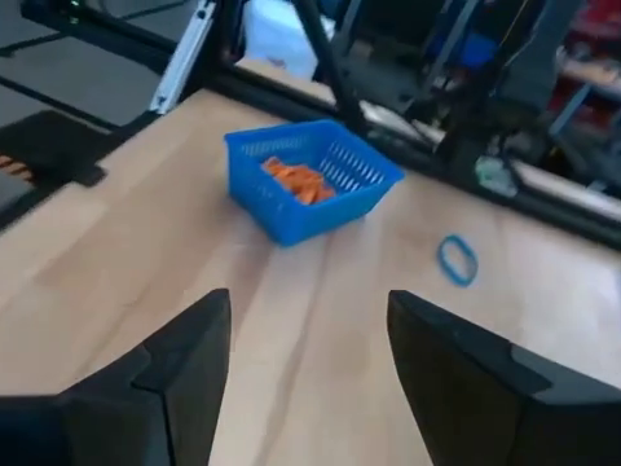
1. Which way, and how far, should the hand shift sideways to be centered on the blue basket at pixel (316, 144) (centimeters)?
Right: 4.1 cm
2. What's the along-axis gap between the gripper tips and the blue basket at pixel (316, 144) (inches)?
14.8 in
